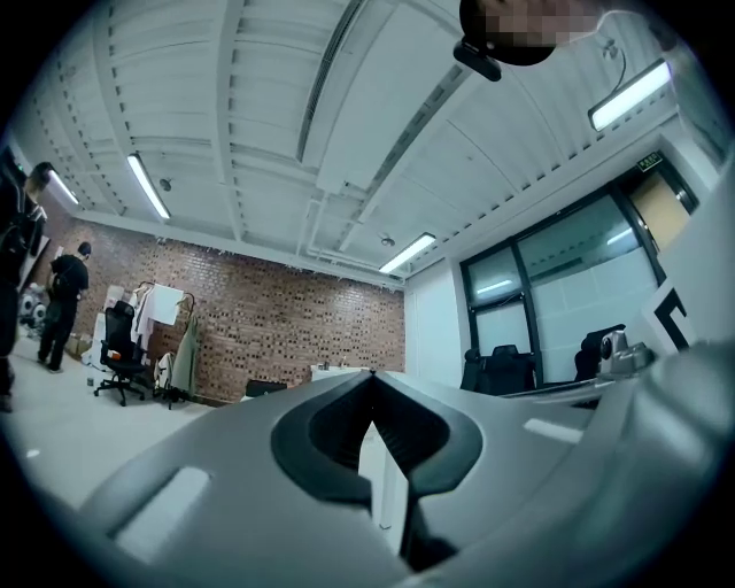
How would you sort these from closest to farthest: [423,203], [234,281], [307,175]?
[307,175], [423,203], [234,281]

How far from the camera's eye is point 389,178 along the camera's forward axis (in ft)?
5.127

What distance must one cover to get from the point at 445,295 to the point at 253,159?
3.172m

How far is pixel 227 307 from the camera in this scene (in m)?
2.184

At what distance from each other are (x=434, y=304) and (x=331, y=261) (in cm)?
200.8

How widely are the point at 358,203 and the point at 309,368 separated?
248.4 cm

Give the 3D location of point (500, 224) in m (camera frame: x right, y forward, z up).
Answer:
(1.712, 1.877, 0.863)

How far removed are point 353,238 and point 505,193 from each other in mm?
2147

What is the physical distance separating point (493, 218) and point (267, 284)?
350.0 cm

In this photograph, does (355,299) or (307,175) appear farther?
(355,299)

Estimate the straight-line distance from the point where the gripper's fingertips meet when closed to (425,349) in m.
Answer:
3.025

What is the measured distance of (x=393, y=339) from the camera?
10.800 ft

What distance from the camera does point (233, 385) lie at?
6.262 ft

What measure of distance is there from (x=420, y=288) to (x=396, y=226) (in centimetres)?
133.8

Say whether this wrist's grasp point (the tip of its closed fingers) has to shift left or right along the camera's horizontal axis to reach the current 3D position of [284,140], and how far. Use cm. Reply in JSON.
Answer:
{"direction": "left", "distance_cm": 82.9}

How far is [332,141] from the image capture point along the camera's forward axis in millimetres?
1103

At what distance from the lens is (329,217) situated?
2.346 metres

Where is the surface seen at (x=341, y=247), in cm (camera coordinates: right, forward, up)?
(-44.6, 271.5, 68.8)

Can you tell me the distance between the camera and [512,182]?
1.479 m

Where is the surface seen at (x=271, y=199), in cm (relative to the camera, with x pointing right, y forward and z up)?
(-130.4, 197.7, 121.5)

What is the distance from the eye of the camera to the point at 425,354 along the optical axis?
9.158 ft

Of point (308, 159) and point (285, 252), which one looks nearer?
point (308, 159)

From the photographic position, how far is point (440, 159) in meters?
1.444

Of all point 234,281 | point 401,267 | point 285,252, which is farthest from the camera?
point 401,267

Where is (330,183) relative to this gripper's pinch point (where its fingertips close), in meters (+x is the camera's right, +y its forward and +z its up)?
(-0.377, 1.347, 1.061)

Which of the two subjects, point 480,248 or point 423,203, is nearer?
point 423,203

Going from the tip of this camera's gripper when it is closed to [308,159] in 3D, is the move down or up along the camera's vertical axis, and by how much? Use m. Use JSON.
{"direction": "up", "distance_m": 1.188}
